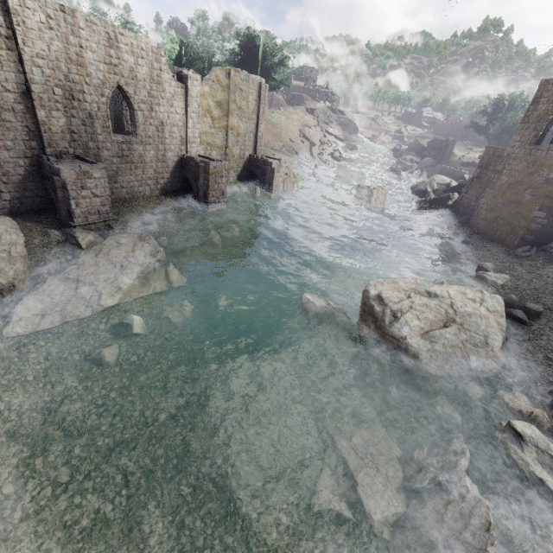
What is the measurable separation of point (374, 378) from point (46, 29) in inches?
875

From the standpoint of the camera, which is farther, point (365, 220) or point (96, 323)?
point (365, 220)

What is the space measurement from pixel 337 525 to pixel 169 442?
5.37 meters

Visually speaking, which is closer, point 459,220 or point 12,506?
point 12,506

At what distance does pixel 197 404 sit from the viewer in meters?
9.91

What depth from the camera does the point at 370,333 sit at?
12250 mm

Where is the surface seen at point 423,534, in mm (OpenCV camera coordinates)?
(3740, 6548, 7020)

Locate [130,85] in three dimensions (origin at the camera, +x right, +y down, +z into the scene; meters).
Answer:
(-9.27, -12.11, 17.50)

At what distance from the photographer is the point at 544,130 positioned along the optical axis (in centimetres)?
2170

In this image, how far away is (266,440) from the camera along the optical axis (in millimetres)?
9250

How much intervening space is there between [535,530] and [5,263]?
19.3 meters

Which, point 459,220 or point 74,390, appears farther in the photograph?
point 459,220

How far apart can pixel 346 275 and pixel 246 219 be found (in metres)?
9.96

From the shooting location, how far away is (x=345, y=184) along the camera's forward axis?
39.6 metres

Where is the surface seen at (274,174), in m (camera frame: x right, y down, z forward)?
(-0.23, -10.63, 28.95)

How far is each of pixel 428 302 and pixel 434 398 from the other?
12.7 ft

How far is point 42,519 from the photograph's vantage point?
674 cm

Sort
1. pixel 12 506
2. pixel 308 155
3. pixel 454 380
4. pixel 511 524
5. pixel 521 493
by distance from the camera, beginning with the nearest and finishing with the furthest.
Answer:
pixel 12 506, pixel 511 524, pixel 521 493, pixel 454 380, pixel 308 155

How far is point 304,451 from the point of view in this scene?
910 cm

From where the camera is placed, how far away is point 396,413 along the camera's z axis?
1059cm

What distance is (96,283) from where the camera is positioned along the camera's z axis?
12695 mm

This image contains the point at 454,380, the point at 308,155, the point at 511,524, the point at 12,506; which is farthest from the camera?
the point at 308,155

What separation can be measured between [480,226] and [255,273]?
2085cm
